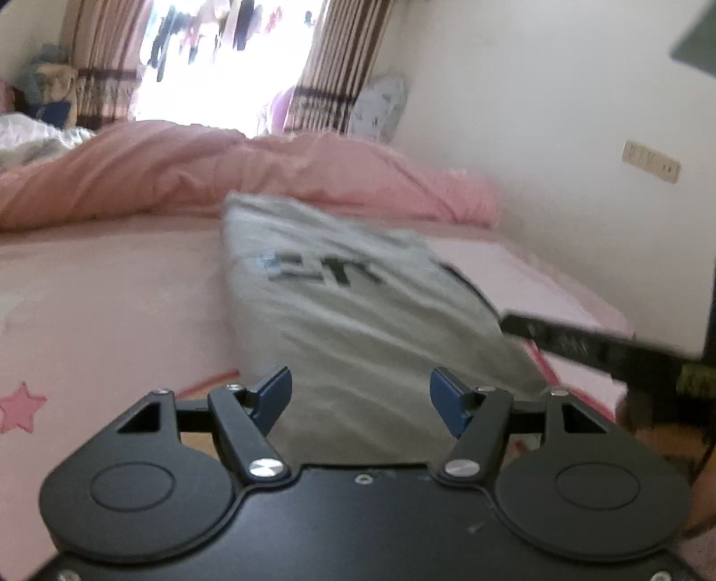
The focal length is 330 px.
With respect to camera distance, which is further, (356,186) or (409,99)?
(409,99)

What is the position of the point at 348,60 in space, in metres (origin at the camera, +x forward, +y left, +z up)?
(2.084, 0.125, 1.744)

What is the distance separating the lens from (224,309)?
1.075 feet

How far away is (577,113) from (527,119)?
28.6cm

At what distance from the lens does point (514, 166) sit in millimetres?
1455

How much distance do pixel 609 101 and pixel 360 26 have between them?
1914mm

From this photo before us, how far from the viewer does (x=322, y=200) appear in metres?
0.677

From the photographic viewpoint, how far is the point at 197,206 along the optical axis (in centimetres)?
53.6

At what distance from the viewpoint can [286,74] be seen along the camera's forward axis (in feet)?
7.359

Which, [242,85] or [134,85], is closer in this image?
[134,85]

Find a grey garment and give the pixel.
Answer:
[358,313]

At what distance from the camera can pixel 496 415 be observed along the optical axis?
0.263ft

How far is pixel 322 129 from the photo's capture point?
2287mm

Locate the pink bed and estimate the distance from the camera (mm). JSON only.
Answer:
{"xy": [112, 313], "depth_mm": 255}

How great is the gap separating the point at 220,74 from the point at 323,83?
3.646ft

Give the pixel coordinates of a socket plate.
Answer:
(651, 161)

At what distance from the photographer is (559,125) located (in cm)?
121.7

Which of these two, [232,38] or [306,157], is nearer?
[306,157]

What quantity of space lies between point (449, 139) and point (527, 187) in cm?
65.3

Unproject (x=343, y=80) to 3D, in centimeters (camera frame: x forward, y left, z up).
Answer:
(216.3, 16.3, 158.9)
